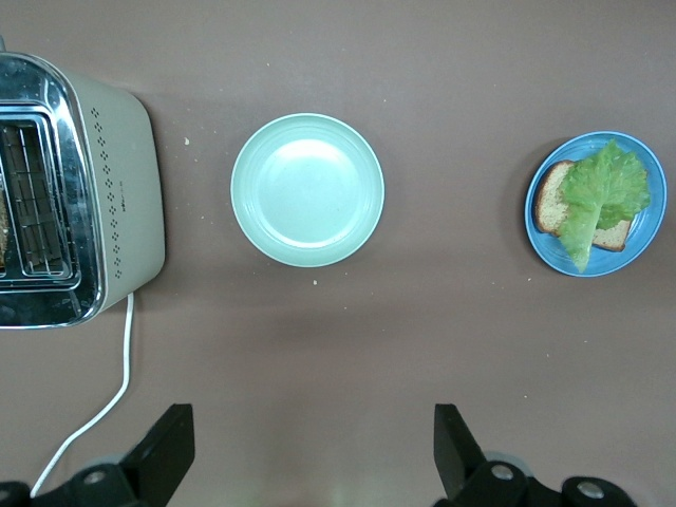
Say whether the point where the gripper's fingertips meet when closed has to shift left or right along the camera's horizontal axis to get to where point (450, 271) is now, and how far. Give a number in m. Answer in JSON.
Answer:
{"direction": "right", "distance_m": 0.167}

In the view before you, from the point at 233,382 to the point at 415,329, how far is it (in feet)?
0.928

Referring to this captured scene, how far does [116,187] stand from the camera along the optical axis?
1.345ft

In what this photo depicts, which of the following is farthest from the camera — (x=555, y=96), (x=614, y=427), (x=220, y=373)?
(x=614, y=427)

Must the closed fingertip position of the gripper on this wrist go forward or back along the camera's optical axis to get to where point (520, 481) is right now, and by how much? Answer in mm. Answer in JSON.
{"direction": "back", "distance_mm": 64}

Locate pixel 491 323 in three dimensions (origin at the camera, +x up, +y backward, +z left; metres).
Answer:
(-0.098, -0.611, -0.225)

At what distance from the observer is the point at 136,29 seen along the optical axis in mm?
500

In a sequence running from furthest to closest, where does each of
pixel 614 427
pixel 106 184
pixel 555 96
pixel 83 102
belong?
pixel 614 427 → pixel 555 96 → pixel 106 184 → pixel 83 102

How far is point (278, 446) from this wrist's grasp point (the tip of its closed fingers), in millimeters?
537

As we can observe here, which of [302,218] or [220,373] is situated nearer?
[302,218]

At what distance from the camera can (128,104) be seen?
462mm

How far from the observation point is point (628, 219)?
0.556 metres

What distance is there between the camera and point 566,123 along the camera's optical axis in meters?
0.553

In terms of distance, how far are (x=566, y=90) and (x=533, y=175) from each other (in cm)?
11.8

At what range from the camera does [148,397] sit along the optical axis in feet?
2.000

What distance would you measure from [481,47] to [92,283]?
530 millimetres

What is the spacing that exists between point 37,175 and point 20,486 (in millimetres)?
392

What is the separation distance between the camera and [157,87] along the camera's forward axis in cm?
51.5

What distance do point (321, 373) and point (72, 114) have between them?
0.446 meters

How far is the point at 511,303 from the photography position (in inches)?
23.85

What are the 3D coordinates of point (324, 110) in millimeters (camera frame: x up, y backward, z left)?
(192, -533, 22)

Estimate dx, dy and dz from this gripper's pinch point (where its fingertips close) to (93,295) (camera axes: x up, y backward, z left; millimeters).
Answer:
(27, -224, 227)

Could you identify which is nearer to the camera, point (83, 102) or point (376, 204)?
point (83, 102)

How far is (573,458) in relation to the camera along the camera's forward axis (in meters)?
0.670

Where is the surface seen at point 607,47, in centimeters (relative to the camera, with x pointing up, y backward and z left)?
(27.7, -53.3, -35.0)

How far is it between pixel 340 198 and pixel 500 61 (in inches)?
10.75

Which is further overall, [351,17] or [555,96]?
[555,96]
